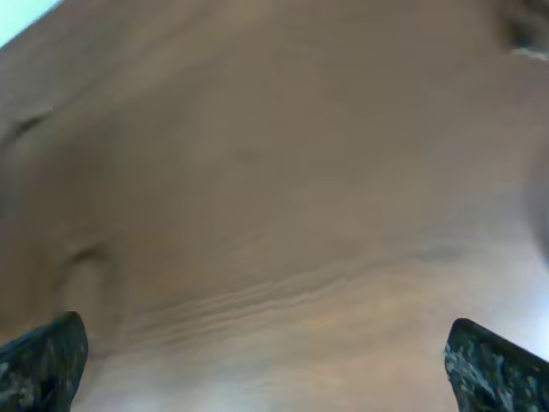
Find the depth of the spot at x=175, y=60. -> 39.6 centimetres
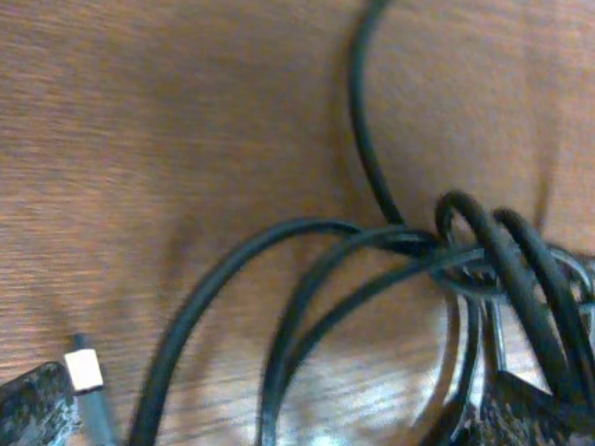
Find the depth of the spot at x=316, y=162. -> 16.9 centimetres
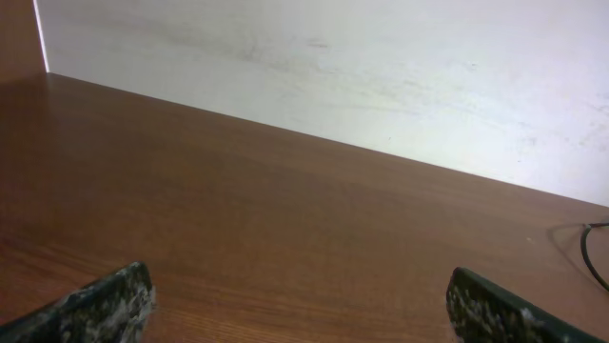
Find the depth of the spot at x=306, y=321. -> 27.3 centimetres
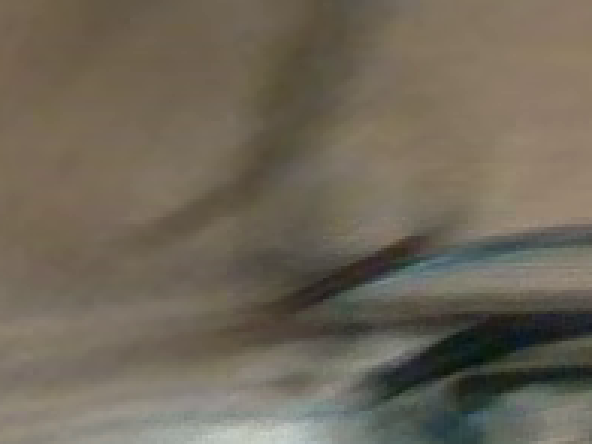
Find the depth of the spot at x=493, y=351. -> 30.4 centimetres
